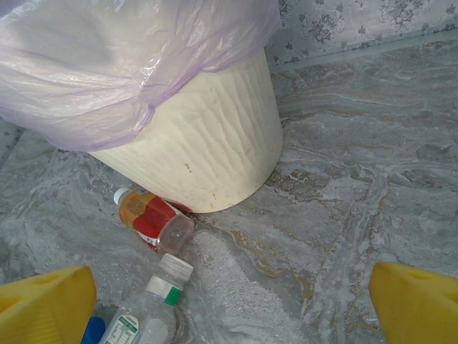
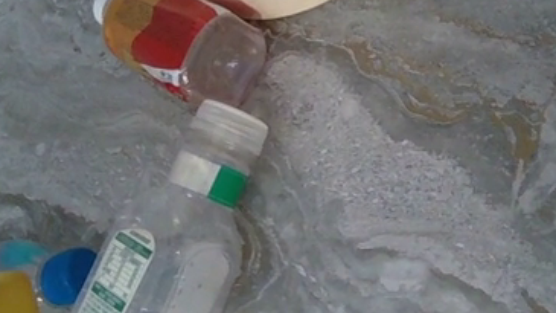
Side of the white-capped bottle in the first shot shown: left.
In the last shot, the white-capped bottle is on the left.
